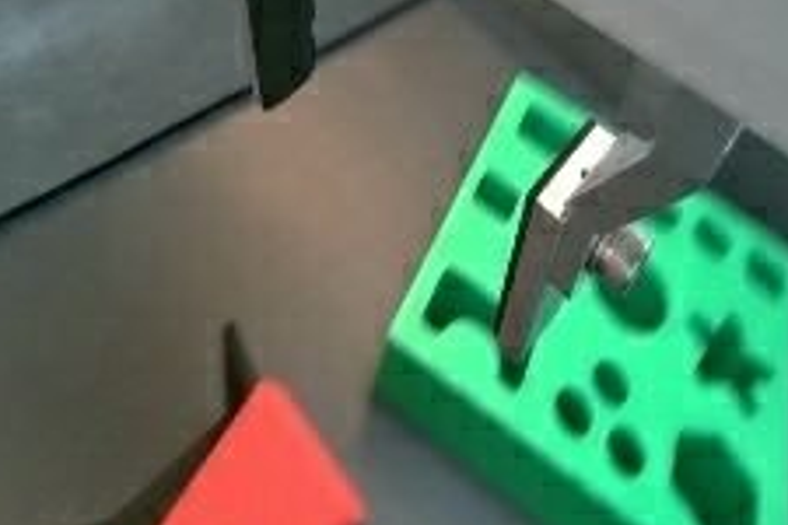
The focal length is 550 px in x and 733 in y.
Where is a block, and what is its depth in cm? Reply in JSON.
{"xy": [649, 428], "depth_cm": 30.6}
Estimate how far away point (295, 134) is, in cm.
43.1
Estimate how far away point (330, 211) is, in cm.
40.1
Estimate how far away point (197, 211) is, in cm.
37.8
